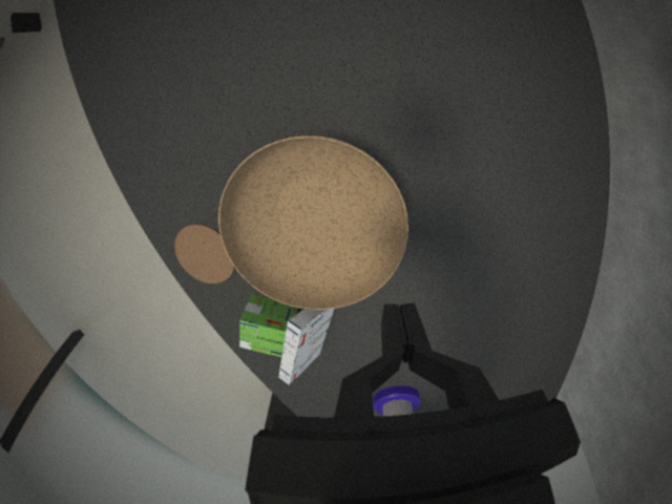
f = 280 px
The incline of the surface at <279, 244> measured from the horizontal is 27°.
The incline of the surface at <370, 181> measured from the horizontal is 36°.
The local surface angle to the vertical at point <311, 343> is 30°.
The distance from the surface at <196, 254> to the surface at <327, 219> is 17.5 centimeters.
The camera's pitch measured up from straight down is 31°.
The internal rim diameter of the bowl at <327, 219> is 17.3 centimeters.
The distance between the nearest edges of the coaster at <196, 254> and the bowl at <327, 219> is 4.2 centimeters.
